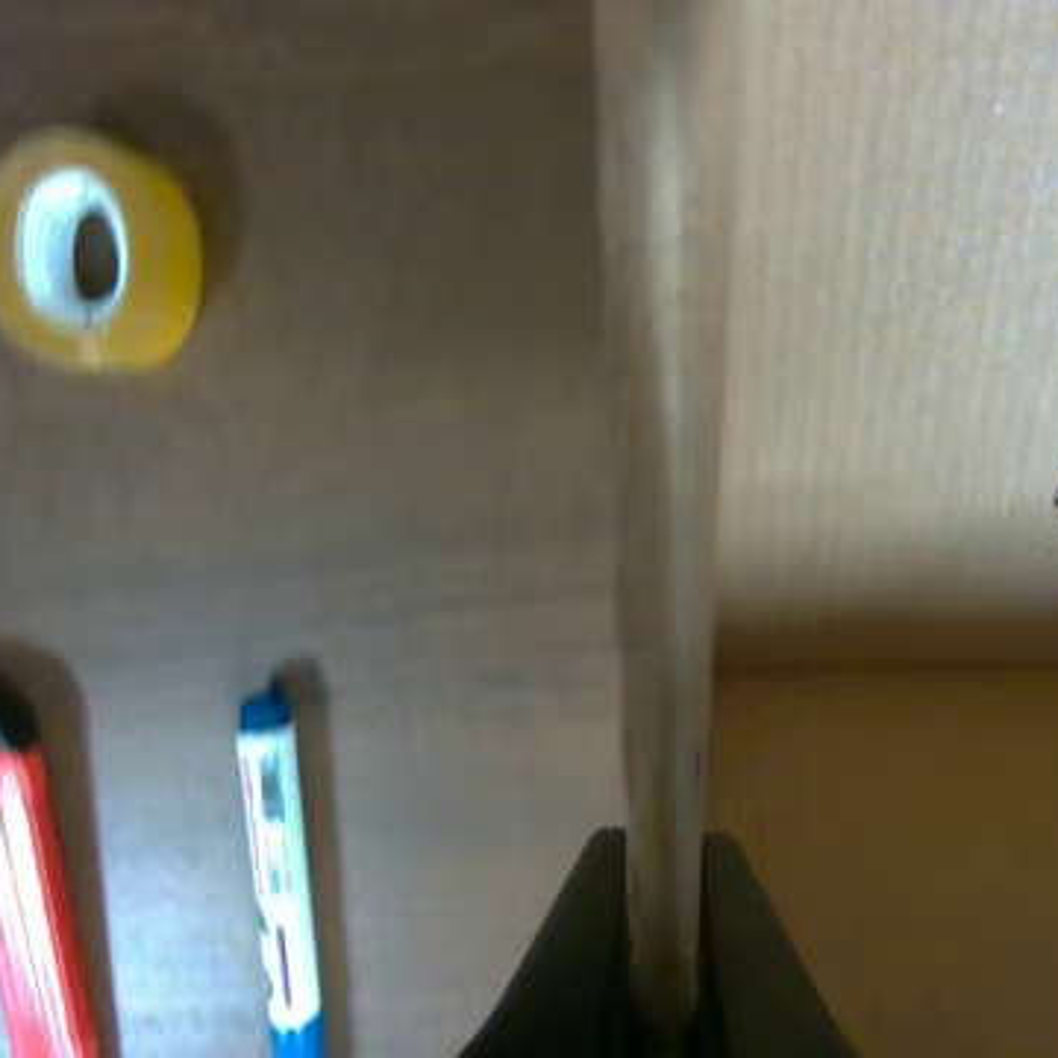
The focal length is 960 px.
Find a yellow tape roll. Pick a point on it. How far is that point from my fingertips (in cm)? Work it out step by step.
Where the fingertips would meet: at (665, 875), depth ≈ 9.5 cm
Yellow tape roll: at (72, 186), depth ≈ 24.3 cm
Forward = object depth − fingertip depth = 24.3 − 9.5 = 14.8 cm
Right of the fingertips ≈ -15.3 cm
Down from the fingertips ≈ -12.2 cm
Distance = √(forward² + right² + down²) = √(14.8² + (-15.3)² + (-12.2)²) = 24.5 cm
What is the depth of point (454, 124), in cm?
25.1
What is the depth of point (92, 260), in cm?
26.1
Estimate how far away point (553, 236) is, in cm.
25.5
